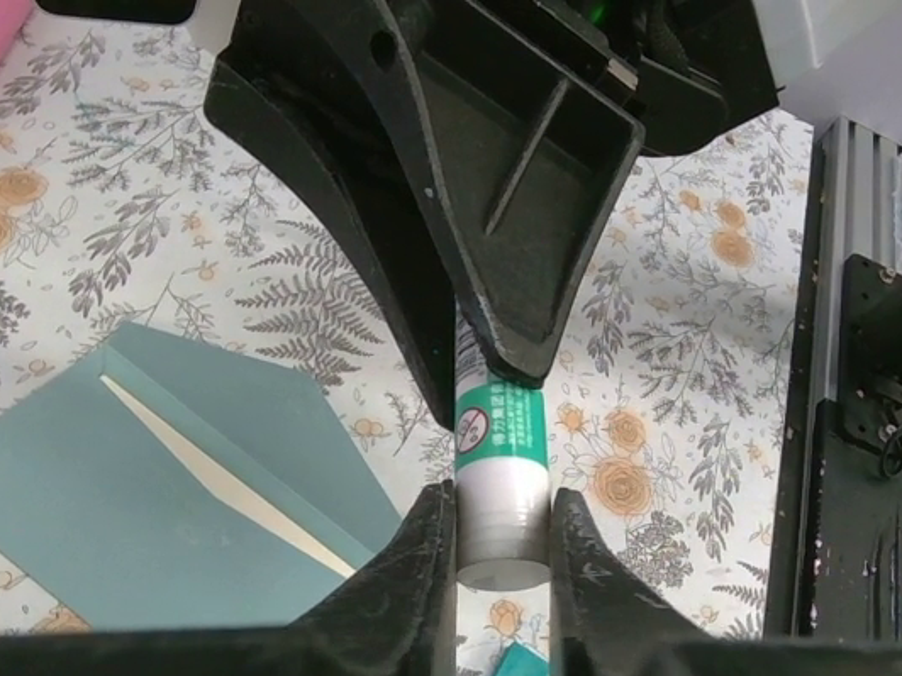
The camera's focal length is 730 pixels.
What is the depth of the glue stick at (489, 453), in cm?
14.6
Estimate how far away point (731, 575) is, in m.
0.456
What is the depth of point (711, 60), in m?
0.265
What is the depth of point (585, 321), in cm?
52.1
